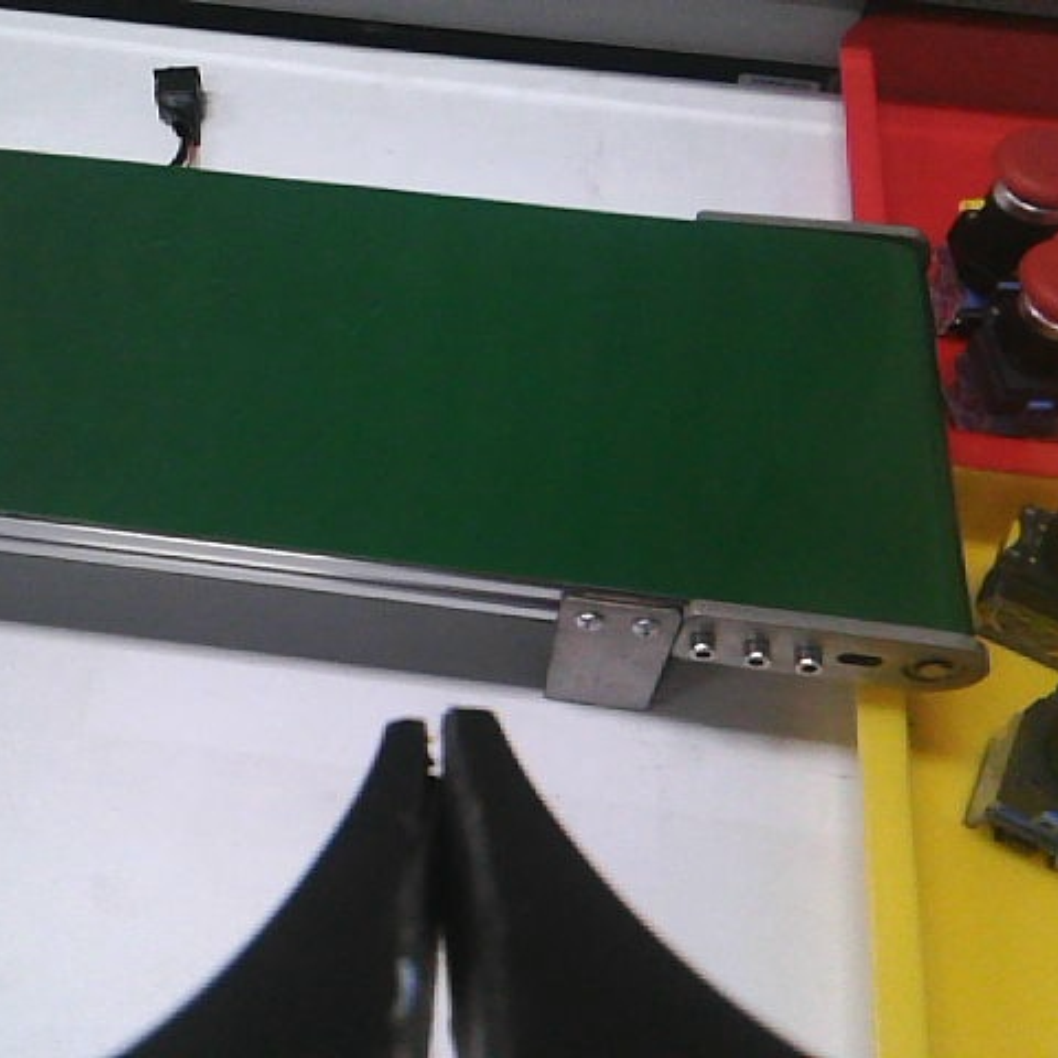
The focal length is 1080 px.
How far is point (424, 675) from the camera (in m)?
0.360
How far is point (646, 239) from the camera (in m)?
0.370
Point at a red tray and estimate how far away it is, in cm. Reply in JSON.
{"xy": [937, 87], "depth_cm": 50.3}
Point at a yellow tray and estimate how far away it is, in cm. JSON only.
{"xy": [1010, 957], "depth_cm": 31.0}
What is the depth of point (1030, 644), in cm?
35.3
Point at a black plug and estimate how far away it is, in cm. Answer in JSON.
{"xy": [179, 82], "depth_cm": 49.9}
